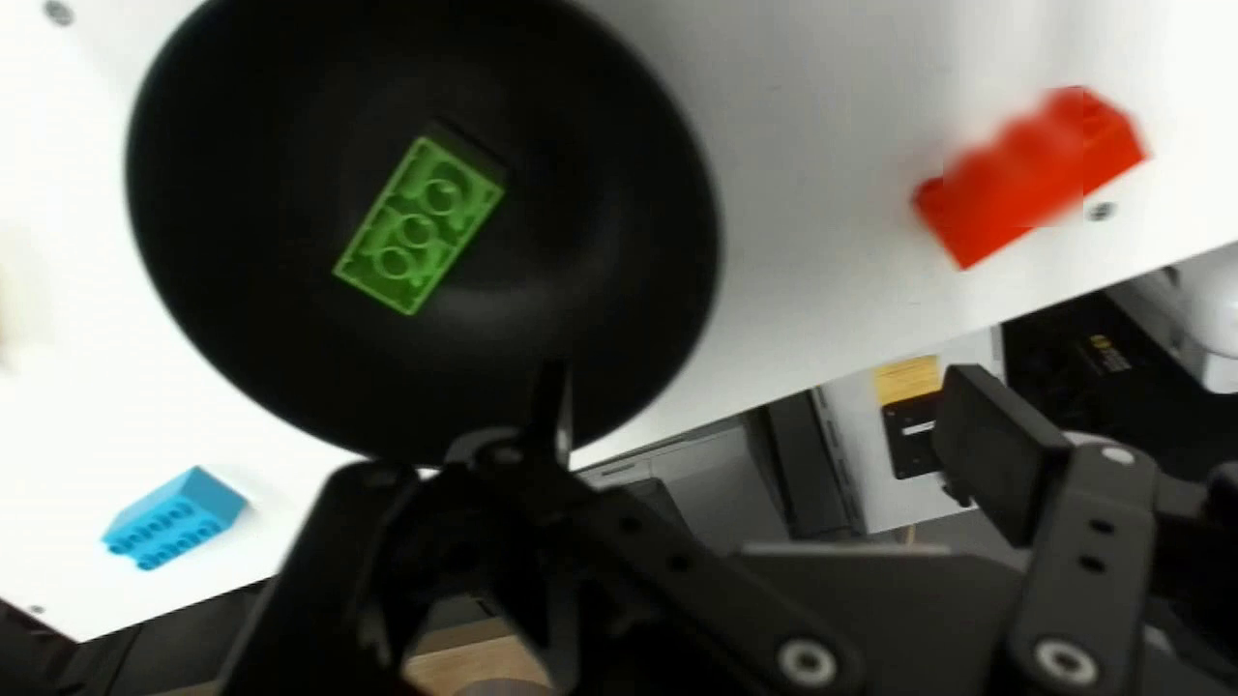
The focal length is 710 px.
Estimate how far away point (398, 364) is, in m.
0.273
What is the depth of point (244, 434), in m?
0.340
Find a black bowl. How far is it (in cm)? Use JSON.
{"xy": [600, 241], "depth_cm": 26.7}
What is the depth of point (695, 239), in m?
0.214
